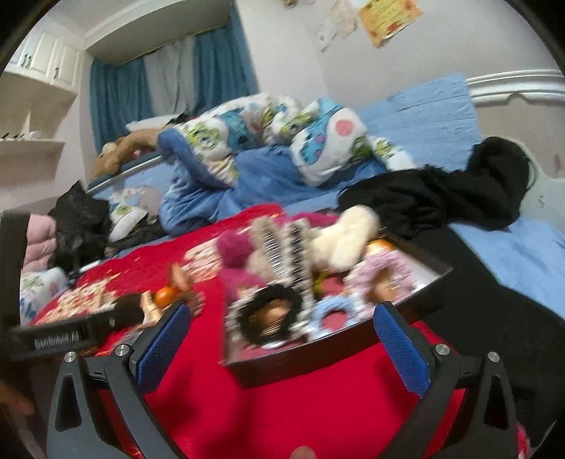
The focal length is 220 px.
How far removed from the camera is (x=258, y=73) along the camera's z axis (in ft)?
3.800

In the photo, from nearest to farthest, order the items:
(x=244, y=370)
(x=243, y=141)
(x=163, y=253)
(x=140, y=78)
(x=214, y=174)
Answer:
(x=244, y=370)
(x=163, y=253)
(x=214, y=174)
(x=243, y=141)
(x=140, y=78)

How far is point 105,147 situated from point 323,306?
1.905 meters

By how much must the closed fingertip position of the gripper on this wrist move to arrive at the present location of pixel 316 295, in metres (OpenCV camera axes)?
(0.036, 0.021, 0.087)

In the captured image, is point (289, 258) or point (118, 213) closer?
point (289, 258)

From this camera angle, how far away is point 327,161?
831 mm

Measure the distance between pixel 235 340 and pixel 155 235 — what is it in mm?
1049

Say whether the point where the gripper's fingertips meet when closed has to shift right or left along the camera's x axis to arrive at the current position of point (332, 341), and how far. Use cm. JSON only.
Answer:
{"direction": "right", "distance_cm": 3.6}

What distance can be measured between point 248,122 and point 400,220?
1.046 meters

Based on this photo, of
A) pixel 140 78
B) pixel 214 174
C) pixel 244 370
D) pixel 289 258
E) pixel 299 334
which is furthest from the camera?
pixel 140 78

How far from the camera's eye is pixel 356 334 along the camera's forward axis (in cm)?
14.6

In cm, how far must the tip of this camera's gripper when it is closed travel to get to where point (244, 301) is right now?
5.9

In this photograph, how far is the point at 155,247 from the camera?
2.400 ft

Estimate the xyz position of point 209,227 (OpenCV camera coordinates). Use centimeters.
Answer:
(-27.1, -4.4, 78.8)

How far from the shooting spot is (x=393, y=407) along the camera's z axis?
10.0 cm

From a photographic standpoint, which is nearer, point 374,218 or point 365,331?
point 365,331

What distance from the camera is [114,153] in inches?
44.48

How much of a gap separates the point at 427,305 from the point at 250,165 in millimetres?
944

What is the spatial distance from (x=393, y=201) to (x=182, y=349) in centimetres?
37.2

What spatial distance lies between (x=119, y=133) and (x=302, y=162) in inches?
75.75

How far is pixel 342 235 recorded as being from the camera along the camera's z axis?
0.833 ft

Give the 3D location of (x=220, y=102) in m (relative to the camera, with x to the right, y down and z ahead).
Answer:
(-0.584, -1.310, 1.719)

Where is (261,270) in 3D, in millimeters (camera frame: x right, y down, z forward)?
(-23, 36, 252)

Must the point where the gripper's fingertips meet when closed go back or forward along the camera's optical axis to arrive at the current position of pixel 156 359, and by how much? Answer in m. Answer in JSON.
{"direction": "back", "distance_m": 0.061}

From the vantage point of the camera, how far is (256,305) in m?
0.184

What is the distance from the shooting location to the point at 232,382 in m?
0.157

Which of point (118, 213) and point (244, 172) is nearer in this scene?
point (244, 172)
